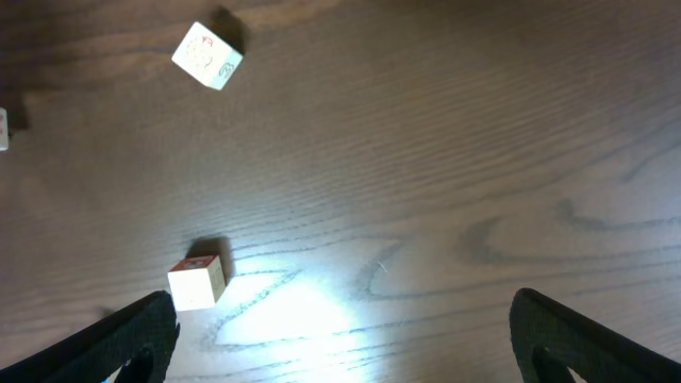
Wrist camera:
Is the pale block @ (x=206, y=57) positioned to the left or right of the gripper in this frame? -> left
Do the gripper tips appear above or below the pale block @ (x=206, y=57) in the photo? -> below
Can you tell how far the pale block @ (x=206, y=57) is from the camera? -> 225 mm
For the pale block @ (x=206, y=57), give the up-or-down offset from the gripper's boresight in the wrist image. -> up: 56 mm
